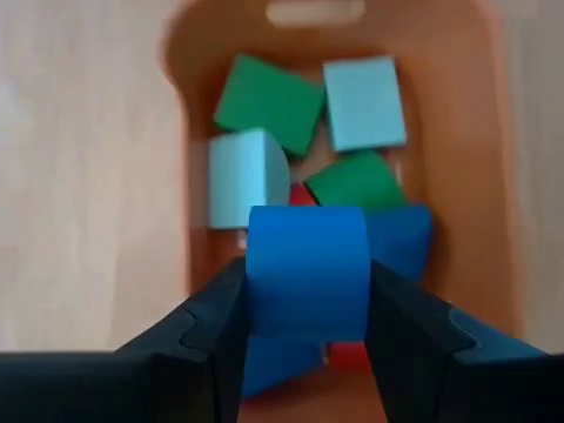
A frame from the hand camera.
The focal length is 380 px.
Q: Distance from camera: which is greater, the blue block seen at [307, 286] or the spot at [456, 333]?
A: blue block seen at [307, 286]
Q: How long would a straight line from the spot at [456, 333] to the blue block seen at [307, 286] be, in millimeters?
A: 35
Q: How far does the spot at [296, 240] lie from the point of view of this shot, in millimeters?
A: 94
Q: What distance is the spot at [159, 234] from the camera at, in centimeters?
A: 17.2
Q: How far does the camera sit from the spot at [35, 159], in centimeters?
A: 17.4
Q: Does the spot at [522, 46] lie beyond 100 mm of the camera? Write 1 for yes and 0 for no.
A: 1
